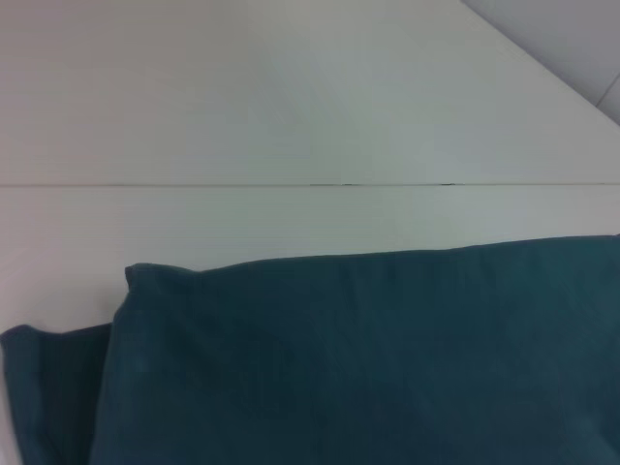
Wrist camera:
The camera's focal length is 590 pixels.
1. Between the surface at (84, 260) and the surface at (457, 20), which is nearer the lens?
Measured from the camera, the closer of the surface at (457, 20) and the surface at (84, 260) is the surface at (84, 260).
2. distance camera the surface at (454, 414)
Report lengths in inches.
In camera coordinates, the surface at (454, 414) has a depth of 12.3 inches.
3. Depth to the surface at (303, 422), please. Report lengths in inches.
The camera is separated from the surface at (303, 422) by 10.7 inches.
4. distance from camera to the surface at (417, 431) in inches?
In this image, the depth of the surface at (417, 431) is roughly 11.5 inches.
